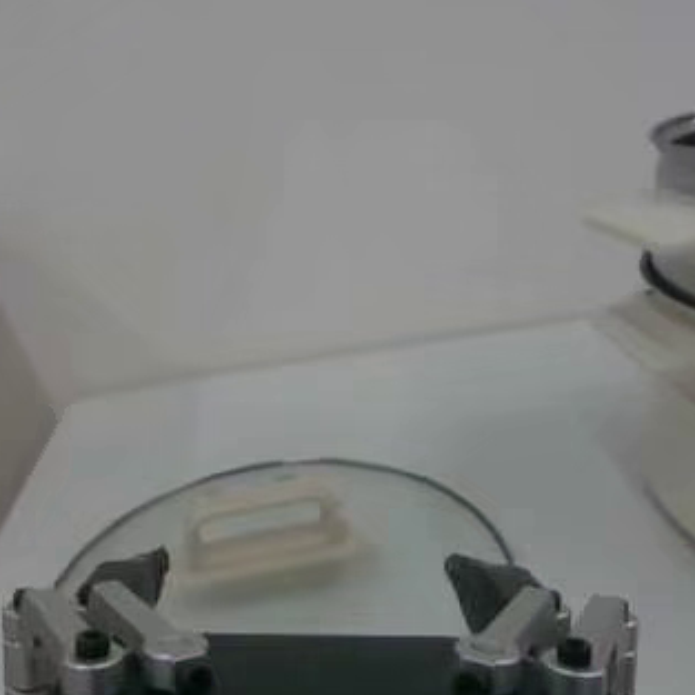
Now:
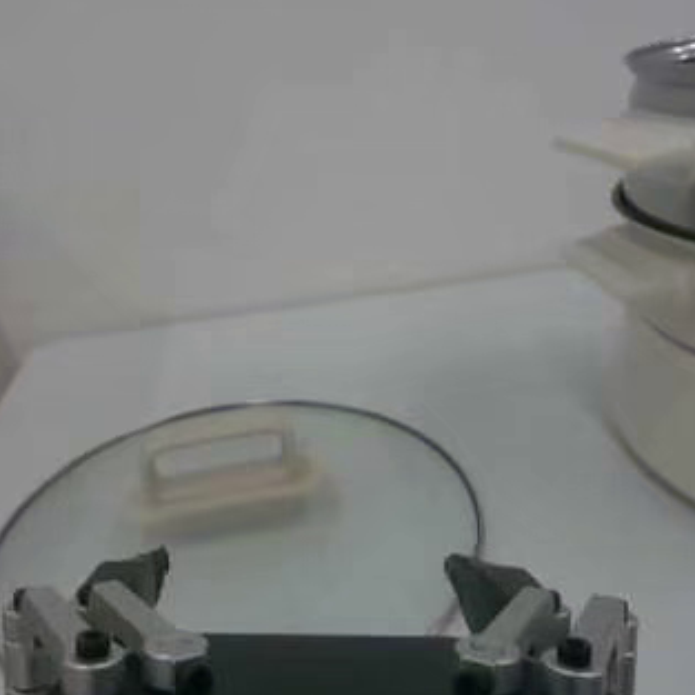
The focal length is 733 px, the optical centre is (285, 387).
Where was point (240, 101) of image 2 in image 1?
[270, 164]
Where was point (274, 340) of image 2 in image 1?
[306, 395]
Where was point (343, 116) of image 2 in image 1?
[370, 176]
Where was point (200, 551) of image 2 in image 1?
[244, 616]
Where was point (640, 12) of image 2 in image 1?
[659, 72]
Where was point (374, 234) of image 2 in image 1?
[401, 288]
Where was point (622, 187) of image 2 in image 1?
[650, 258]
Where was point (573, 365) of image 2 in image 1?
[604, 420]
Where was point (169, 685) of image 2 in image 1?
on the gripper
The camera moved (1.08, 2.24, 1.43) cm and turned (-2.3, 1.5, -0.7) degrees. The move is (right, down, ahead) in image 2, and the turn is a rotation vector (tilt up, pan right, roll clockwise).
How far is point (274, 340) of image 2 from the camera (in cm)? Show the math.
In image 1: (306, 395)
Lens distortion: small
Corrected for the turn = (306, 395) rotated by (2.3, -1.5, 0.7) degrees = (287, 366)
Parallax in y = 366 - 340 = 26 px
Pixels from centre = 366 - 387 = -21 px
Depth = (focal length × move down - pixels from centre × move ahead) / parallax = (733 × 2.24 - (-21) × 1.43) / 26 = (1641.92 - (-30.03)) / 26 = 1671.95 / 26 = 64.3 cm
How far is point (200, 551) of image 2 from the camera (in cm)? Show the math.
In image 1: (244, 616)
Lens distortion: small
Corrected for the turn = (244, 616) rotated by (2.3, -1.5, 0.7) degrees = (223, 584)
Parallax in y = 584 - 551 = 33 px
Pixels from centre = 584 - 387 = 197 px
Depth = (focal length × move down - pixels from centre × move ahead) / parallax = (733 × 2.24 - 197 × 1.43) / 33 = (1641.92 - 281.71) / 33 = 1360.21 / 33 = 41.2 cm
